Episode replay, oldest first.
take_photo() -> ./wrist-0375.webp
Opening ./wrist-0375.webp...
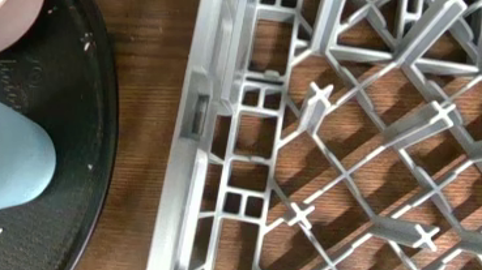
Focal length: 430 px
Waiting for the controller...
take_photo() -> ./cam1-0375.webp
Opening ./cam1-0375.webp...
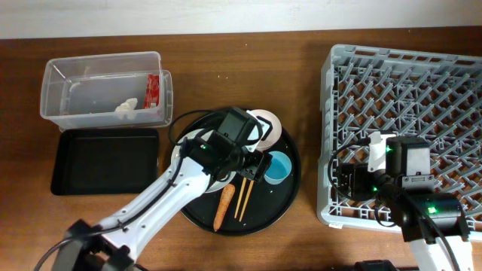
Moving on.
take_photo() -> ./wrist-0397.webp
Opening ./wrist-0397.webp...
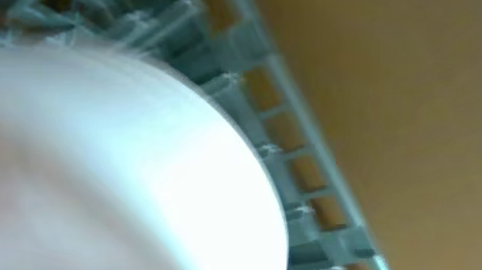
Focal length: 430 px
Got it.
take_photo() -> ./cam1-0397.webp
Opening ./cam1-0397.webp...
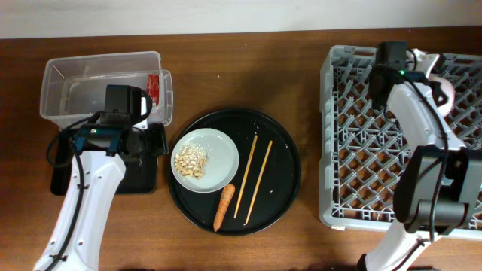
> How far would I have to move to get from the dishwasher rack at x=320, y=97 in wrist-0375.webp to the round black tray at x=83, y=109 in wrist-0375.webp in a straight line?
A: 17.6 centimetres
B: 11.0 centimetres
A
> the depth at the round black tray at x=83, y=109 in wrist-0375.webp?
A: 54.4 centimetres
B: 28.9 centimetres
B
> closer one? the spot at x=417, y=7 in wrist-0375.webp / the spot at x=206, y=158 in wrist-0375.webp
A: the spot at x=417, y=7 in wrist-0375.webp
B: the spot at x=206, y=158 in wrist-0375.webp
B
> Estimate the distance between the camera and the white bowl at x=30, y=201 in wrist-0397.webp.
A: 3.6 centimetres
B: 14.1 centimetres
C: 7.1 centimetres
B
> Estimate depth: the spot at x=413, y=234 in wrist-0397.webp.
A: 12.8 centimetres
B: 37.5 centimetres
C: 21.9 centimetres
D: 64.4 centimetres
B
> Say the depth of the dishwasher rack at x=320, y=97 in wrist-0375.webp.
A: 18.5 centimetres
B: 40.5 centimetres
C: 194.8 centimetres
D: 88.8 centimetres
A
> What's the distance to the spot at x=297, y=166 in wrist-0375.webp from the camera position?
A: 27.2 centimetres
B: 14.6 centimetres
A
